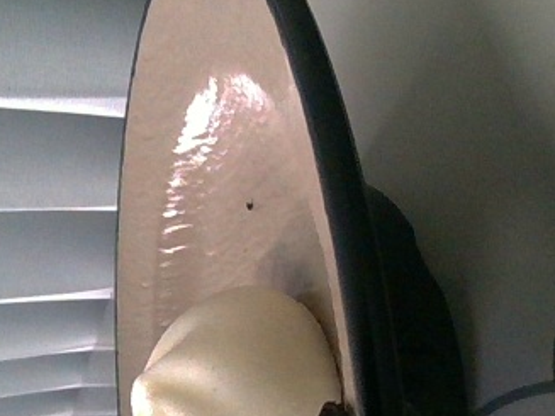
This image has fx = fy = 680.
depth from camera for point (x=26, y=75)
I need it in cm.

about 35.2 cm

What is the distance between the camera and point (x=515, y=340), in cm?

about 12.5 cm

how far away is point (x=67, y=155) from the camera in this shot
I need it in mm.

about 454 mm

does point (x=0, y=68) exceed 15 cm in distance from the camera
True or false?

true

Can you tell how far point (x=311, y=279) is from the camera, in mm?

about 147 mm

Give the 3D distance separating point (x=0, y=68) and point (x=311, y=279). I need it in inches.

about 10.3 in

